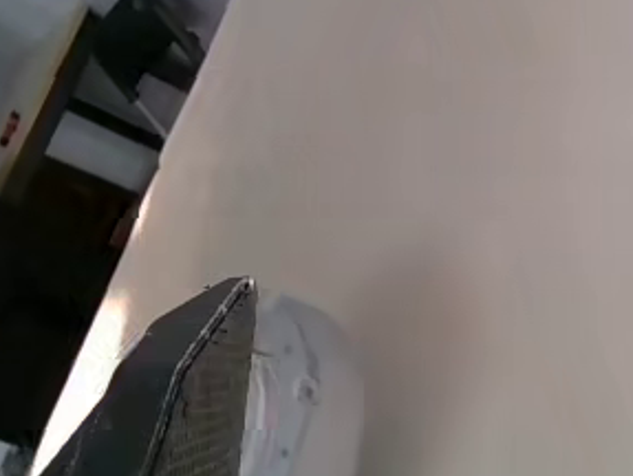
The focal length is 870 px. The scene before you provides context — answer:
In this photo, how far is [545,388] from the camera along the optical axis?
0.251 meters

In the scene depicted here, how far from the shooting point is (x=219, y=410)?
3.65 inches

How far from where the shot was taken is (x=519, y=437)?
25.3 centimetres

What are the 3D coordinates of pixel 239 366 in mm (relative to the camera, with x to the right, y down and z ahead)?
(-8, 14, 101)

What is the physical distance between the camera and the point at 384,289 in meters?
0.344

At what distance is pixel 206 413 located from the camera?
0.089 metres

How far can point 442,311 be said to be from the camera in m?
0.306

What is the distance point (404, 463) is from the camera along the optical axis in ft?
0.950

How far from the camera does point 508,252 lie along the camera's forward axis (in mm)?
291

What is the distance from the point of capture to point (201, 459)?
8.6cm
